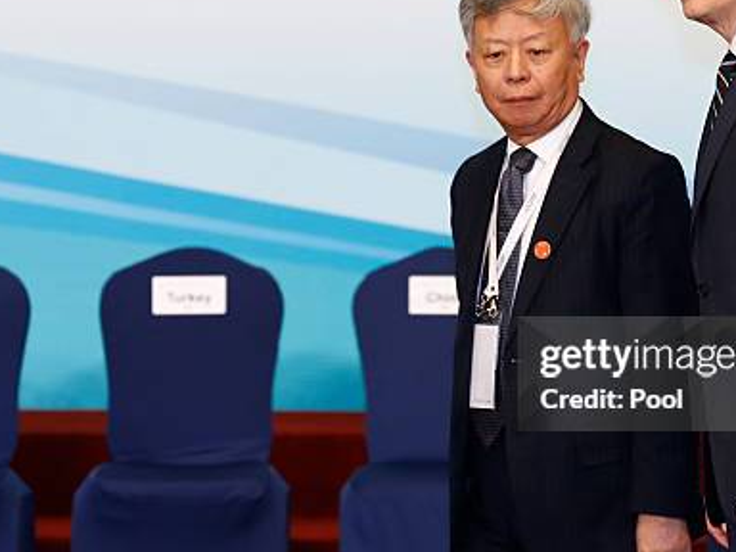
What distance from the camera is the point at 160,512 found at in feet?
23.2

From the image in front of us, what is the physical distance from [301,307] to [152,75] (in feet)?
2.88

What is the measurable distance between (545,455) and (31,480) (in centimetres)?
447

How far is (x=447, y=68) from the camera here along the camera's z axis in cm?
955

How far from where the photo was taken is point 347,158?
958 cm

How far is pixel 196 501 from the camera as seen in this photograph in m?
7.03

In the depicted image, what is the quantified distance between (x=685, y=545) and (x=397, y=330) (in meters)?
3.45

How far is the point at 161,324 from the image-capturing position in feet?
25.8

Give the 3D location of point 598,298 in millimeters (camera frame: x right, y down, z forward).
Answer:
(342, 33, 4477)

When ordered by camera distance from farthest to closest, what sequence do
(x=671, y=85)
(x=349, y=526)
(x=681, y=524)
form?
(x=671, y=85)
(x=349, y=526)
(x=681, y=524)

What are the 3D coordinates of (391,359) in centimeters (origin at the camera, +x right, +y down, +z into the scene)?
(6, 21, 774)

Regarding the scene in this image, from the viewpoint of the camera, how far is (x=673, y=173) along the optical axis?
15.0 feet

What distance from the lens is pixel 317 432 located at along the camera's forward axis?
8744 mm

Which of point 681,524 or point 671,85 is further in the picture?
point 671,85

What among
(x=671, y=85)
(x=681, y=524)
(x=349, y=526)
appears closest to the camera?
(x=681, y=524)

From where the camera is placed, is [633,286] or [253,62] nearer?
[633,286]

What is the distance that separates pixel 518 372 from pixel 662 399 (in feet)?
0.71

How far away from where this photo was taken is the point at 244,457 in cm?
762

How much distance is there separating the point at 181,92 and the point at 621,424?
5.30 metres

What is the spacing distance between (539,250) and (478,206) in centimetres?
41

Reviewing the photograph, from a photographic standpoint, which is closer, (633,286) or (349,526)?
(633,286)

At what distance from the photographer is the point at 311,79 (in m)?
9.60

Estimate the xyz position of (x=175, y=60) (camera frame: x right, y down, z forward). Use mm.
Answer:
(-614, -687, 9634)
